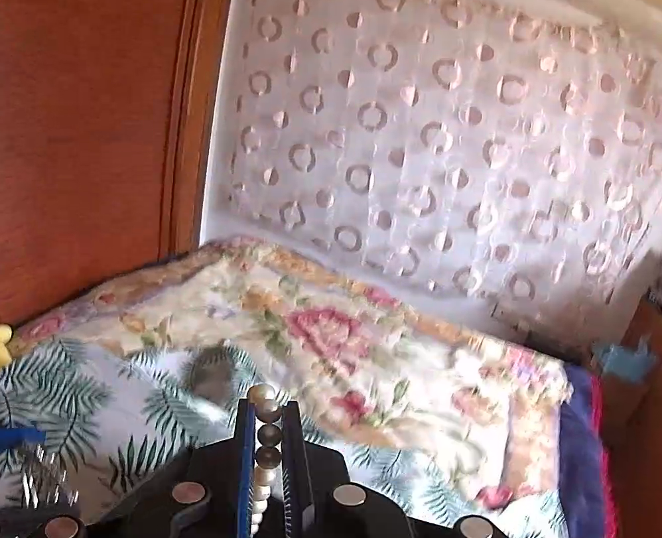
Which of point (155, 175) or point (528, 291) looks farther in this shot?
point (528, 291)

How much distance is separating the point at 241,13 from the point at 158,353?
1.953 metres

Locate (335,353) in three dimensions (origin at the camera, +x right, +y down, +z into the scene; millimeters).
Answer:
(13, 220, 1052)

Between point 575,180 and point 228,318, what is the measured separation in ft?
5.346

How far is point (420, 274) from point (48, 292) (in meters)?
1.669

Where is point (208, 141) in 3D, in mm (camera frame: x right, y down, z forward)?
(-673, -740, 2179)

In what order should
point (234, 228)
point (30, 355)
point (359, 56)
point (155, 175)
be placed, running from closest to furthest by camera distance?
point (30, 355) < point (155, 175) < point (359, 56) < point (234, 228)

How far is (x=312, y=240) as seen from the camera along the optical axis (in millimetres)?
2204

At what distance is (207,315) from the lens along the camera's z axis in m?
1.036

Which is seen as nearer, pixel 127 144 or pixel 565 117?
pixel 127 144

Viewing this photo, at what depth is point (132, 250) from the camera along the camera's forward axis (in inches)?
47.52

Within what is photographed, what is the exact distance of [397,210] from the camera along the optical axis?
1999 millimetres

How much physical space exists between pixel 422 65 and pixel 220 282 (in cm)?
138.6

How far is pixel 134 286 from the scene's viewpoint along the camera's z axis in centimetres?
102.8

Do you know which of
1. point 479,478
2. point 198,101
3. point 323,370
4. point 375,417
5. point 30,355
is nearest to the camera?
point 30,355

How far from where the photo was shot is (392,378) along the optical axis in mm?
1008

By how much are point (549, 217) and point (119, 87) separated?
1.801 meters

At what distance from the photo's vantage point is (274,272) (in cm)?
135.5

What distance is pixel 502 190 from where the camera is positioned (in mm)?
1785

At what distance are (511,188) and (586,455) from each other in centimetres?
126.2

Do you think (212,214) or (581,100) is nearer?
(581,100)

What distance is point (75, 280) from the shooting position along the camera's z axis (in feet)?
3.273

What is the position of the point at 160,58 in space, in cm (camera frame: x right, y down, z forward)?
(-48.0, -65.0, 103.1)
